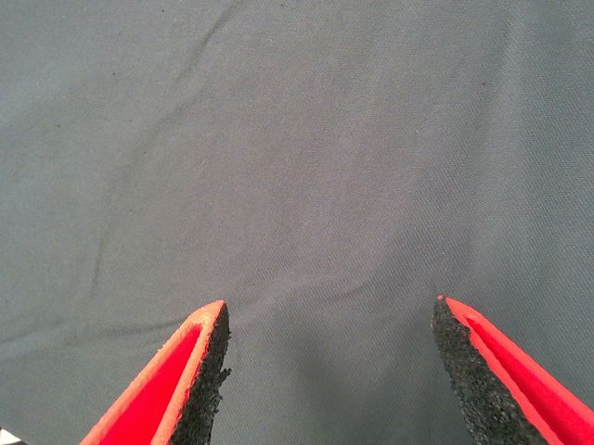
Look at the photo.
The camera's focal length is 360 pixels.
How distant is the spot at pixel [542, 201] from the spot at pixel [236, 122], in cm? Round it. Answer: 13cm
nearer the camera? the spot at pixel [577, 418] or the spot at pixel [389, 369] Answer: the spot at pixel [577, 418]
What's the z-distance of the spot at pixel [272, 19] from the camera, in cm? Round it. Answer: 15cm
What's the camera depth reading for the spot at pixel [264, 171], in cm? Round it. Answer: 15cm
